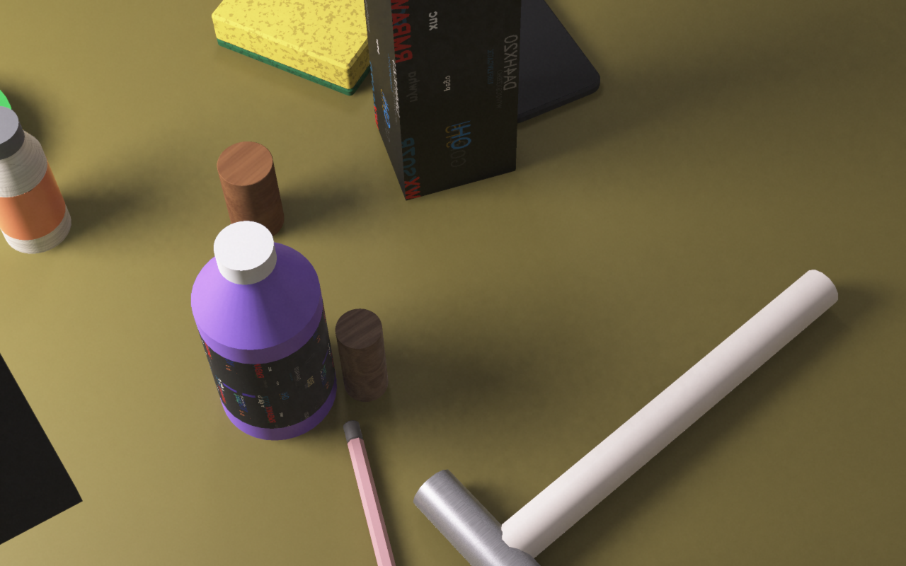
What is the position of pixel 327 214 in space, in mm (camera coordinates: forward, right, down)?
(906, -80, -44)

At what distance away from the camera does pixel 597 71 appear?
0.958m

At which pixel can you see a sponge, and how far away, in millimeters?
[300,37], 948 millimeters

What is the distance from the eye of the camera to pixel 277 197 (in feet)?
2.874

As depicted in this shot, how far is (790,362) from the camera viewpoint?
84.1 centimetres

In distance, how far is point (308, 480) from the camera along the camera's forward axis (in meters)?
0.805

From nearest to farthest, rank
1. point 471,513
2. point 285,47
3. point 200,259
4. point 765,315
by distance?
point 471,513 → point 765,315 → point 200,259 → point 285,47

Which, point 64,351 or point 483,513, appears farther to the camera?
point 64,351

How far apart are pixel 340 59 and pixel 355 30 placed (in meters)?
0.027

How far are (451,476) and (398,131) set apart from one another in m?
0.215

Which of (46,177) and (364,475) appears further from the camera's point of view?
(46,177)

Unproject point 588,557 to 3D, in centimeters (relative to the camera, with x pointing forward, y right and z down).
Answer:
(77.7, 7.4, 14.9)

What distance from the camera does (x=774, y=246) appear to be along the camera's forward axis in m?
0.886

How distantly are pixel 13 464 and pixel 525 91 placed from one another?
1.552ft

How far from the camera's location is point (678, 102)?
95.1 centimetres

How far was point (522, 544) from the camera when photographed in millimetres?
756

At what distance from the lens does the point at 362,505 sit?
0.796 meters

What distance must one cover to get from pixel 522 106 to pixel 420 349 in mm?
192
